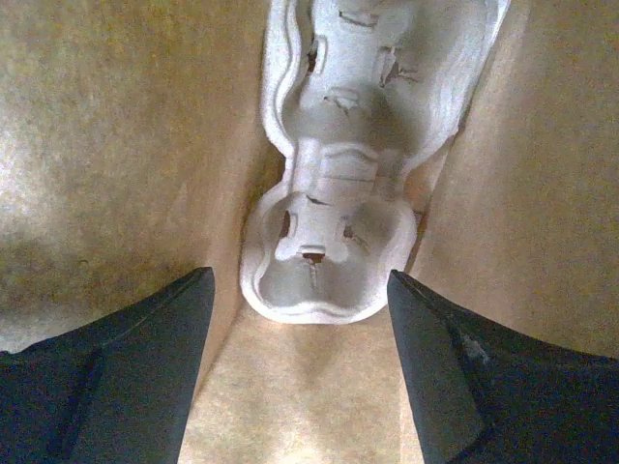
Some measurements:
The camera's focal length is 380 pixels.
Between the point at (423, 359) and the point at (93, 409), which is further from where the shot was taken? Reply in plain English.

Looks like the point at (423, 359).

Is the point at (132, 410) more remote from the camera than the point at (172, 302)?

No.

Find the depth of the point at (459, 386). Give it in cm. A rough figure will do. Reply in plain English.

Somewhere near 8 cm.

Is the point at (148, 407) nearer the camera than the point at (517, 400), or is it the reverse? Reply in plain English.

That would be the point at (517, 400).

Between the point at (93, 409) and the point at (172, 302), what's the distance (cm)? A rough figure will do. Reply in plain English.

Somewhere around 4 cm.

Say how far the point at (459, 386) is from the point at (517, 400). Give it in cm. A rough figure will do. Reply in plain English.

Straight line: 2 cm.

